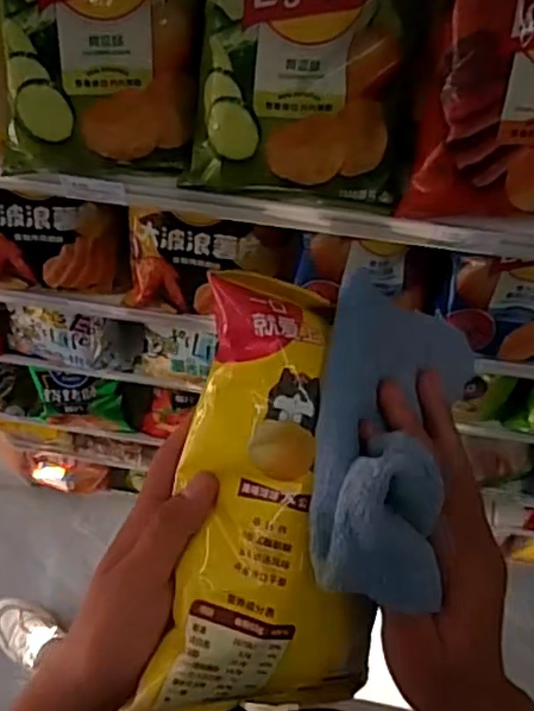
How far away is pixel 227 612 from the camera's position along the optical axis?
0.34m

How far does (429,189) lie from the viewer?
0.52 metres

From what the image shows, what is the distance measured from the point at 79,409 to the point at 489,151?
0.72 meters

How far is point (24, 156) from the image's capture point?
0.51 meters

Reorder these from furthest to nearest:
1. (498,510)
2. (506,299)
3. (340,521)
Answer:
1. (498,510)
2. (506,299)
3. (340,521)

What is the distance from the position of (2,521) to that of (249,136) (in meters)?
1.30

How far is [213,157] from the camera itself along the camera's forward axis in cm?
51.5

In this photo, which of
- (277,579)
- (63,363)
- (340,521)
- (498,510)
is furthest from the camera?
(498,510)

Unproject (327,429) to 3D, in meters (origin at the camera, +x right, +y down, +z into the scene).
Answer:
(0.028, 0.035, 0.336)

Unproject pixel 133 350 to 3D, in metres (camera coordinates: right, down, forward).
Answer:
(-0.179, -0.007, 0.939)

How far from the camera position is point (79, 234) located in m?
0.69

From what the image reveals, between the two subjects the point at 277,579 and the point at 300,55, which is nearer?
the point at 277,579

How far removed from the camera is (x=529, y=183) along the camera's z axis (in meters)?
0.51

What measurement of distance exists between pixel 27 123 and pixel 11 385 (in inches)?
25.29

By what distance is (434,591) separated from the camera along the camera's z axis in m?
0.33

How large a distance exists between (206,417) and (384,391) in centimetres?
9.1

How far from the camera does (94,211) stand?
683 mm

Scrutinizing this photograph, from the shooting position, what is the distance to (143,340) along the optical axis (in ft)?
3.03

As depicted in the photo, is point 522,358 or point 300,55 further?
point 522,358

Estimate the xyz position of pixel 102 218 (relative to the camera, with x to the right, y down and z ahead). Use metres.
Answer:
(-0.164, -0.136, 0.696)

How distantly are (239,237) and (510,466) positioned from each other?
0.61 metres

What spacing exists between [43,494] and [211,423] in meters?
1.31

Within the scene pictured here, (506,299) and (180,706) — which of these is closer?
(180,706)
